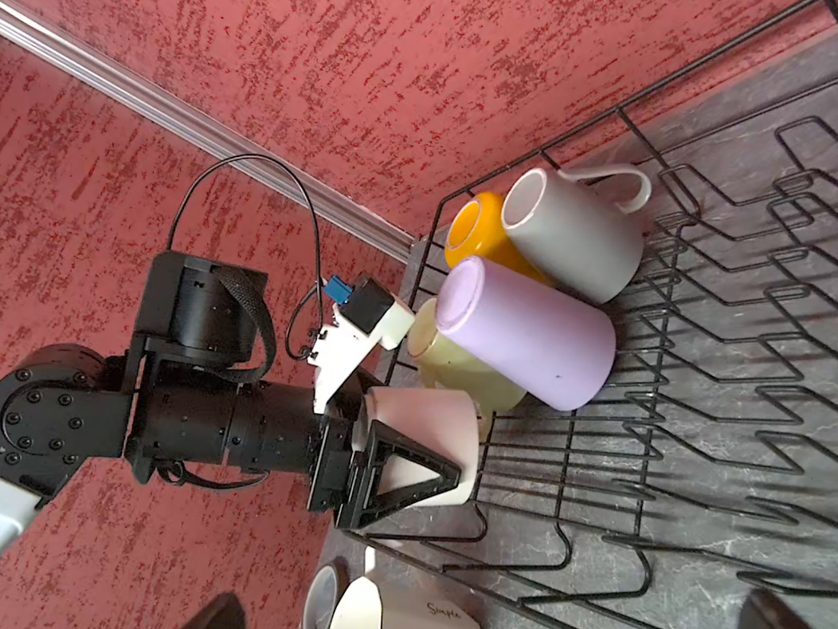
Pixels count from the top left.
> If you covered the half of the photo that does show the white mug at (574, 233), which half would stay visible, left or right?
Left.
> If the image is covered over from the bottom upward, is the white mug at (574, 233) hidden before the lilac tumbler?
No.
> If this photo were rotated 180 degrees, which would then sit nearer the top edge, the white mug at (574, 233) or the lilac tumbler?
The lilac tumbler.
